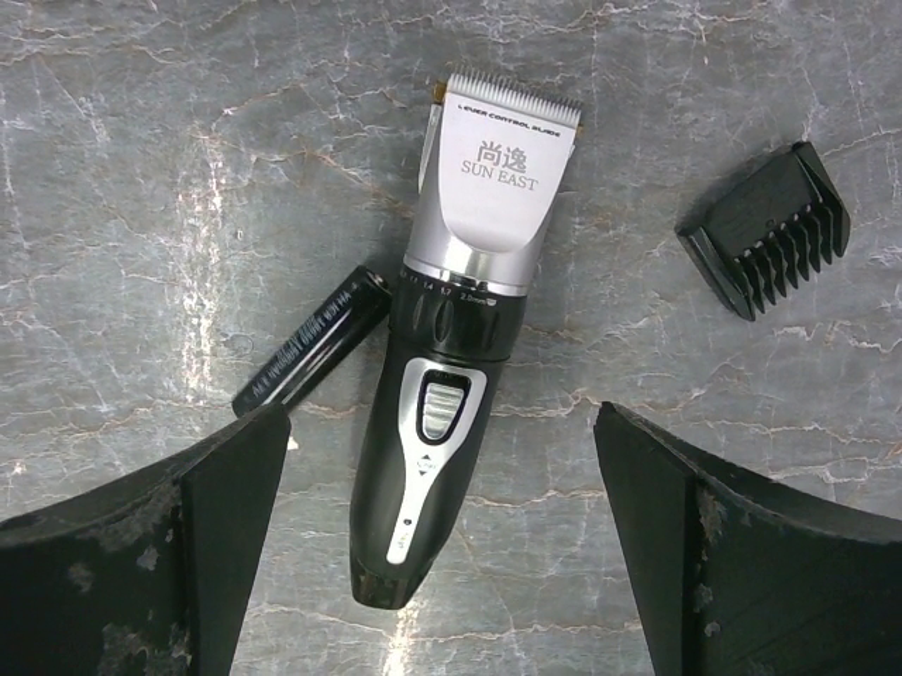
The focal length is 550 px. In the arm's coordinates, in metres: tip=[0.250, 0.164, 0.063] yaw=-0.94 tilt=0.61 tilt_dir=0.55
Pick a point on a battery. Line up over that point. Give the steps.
Battery: at (355, 309)
Spot straight below the gripper: (439, 398)
Gap right in the picture ≈ -0.025 m
Gap up in the picture ≈ 0.022 m
Picture right, in the arm's axes = (cos(yaw), sin(yaw)) = (cos(-0.94), sin(-0.94)) = (0.590, -0.808)
Picture up, in the arm's axes = (-sin(yaw), cos(yaw)) = (0.808, 0.590)
Move = gap right × picture right + gap up × picture up = -0.025 × (0.590, -0.808) + 0.022 × (0.808, 0.590) = (0.003, 0.033) m
New position = tip + move = (0.250, 0.164) + (0.003, 0.033) = (0.253, 0.197) m
Length of the move = √(0.003² + 0.033²) = 0.033 m
Lined up to begin with (within 0.02 m)? 0.033 ≥ 0.02, so no
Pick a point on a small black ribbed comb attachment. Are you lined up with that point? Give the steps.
Small black ribbed comb attachment: at (781, 226)
Spot straight below the gripper: (439, 398)
Gap right in the picture ≈ 0.119 m
Gap up in the picture ≈ 0.047 m
Picture right, in the arm's axes = (cos(yaw), sin(yaw)) = (cos(-0.94), sin(-0.94)) = (0.590, -0.808)
Picture up, in the arm's axes = (-sin(yaw), cos(yaw)) = (0.808, 0.590)
Move = gap right × picture right + gap up × picture up = 0.119 × (0.590, -0.808) + 0.047 × (0.808, 0.590) = (0.108, -0.068) m
New position = tip + move = (0.250, 0.164) + (0.108, -0.068) = (0.358, 0.096) m
Length of the move = √(0.108² + (-0.068)²) = 0.128 m
Lined up (within 0.02 m)? 0.128 ≥ 0.02, so no
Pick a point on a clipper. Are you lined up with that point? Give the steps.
Clipper: at (499, 140)
Spot straight below the gripper: (439, 398)
Gap right in the picture ≈ 0.018 m
Gap up in the picture ≈ 0.072 m
Picture right, in the arm's axes = (cos(yaw), sin(yaw)) = (cos(-0.94), sin(-0.94)) = (0.590, -0.808)
Picture up, in the arm's axes = (-sin(yaw), cos(yaw)) = (0.808, 0.590)
Move = gap right × picture right + gap up × picture up = 0.018 × (0.590, -0.808) + 0.072 × (0.808, 0.590) = (0.069, 0.028) m
New position = tip + move = (0.250, 0.164) + (0.069, 0.028) = (0.319, 0.192) m
Length of the move = √(0.069² + 0.028²) = 0.074 m
Lined up (within 0.02 m)? 0.074 ≥ 0.02, so no
